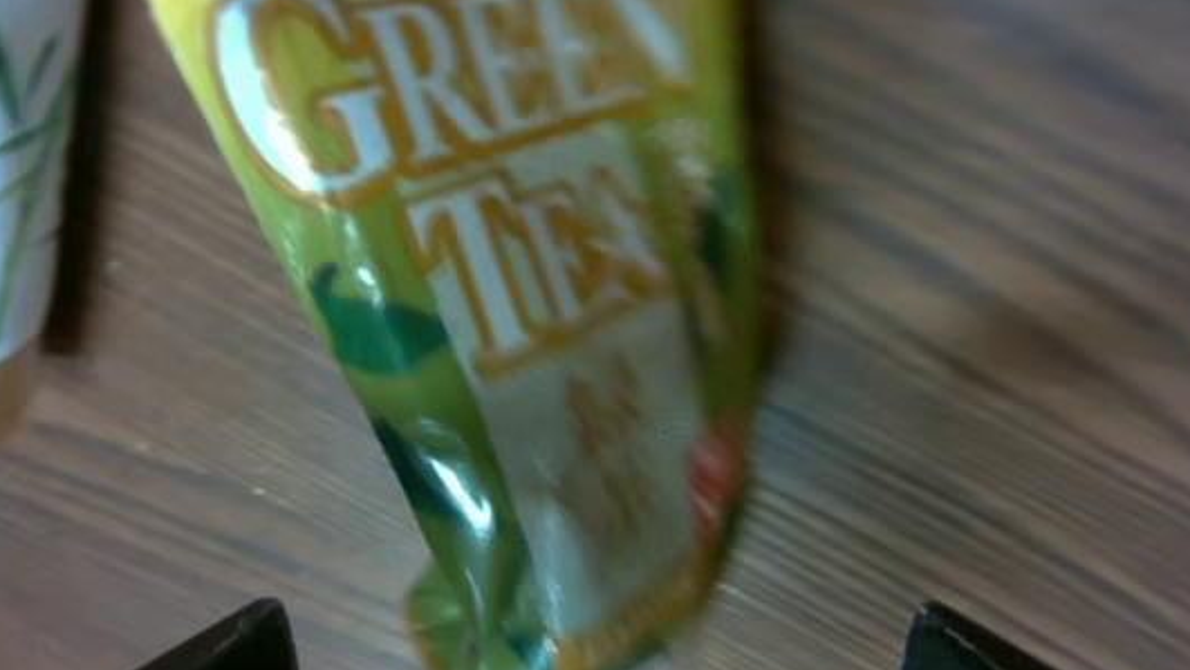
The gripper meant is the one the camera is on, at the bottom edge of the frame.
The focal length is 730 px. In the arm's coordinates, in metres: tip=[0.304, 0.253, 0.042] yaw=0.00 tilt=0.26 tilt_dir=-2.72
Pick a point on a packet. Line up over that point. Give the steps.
Packet: pixel (478, 124)
Going straight down, the gripper lands at: (656, 434)
Offset right in the image ≈ -0.016 m
Offset up in the image ≈ 0.061 m
Image right, in the arm's axes = (cos(yaw), sin(yaw)) = (cos(0.00), sin(0.00)) = (1.000, 0.000)
Image up, in the arm's axes = (-sin(yaw), cos(yaw)) = (0.000, 1.000)
Move = offset right × image right + offset up × image up = -0.016 × (1.000, 0.000) + 0.061 × (0.000, 1.000) = (-0.016, 0.061) m
Target = tip + move = (0.304, 0.253) + (-0.016, 0.061) = (0.288, 0.314) m
Length of the move = √((-0.016)² + 0.061²) = 0.063 m
Already lined up (within 0.02 m)? 0.063 ≥ 0.02, so no
